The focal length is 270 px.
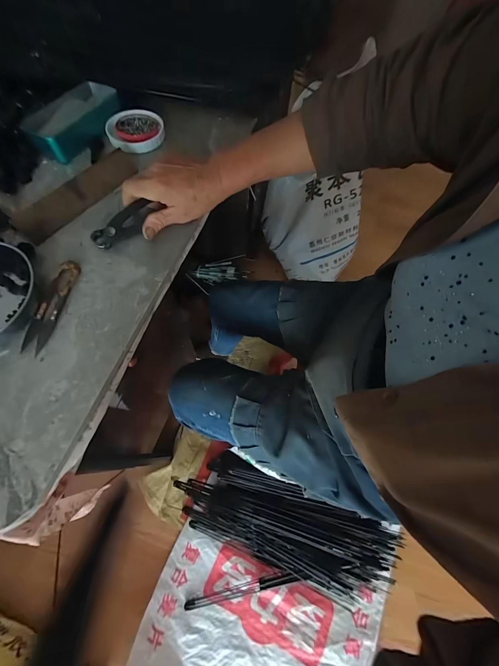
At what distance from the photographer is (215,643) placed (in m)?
0.784

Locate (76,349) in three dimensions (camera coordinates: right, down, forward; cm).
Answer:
(-19.2, 1.8, 30.3)

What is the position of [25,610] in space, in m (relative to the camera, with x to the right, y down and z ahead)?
(-0.645, 0.798, 0.783)

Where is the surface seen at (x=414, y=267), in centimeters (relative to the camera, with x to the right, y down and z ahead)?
(15.2, -6.0, 25.0)

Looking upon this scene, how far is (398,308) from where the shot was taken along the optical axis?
0.269m

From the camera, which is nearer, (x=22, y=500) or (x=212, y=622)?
(x=22, y=500)

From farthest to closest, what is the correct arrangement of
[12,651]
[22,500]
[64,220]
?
[12,651] > [64,220] > [22,500]

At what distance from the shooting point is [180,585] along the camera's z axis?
83.2cm

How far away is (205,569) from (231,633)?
0.173m

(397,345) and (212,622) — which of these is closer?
(397,345)

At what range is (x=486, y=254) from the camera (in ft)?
0.636

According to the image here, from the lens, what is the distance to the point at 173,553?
2.808ft

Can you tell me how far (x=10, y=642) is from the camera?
0.711 meters

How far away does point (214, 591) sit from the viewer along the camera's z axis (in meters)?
0.824

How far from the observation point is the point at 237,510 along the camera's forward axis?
2.795 feet

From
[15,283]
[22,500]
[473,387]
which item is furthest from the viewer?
[15,283]

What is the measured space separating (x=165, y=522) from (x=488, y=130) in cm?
113.1

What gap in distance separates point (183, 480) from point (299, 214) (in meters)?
1.078

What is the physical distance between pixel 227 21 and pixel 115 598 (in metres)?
1.417

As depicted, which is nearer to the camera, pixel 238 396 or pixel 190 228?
pixel 190 228

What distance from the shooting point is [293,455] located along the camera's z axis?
41.3 cm

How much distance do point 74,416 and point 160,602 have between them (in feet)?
2.913

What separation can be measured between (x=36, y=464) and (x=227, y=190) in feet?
1.191
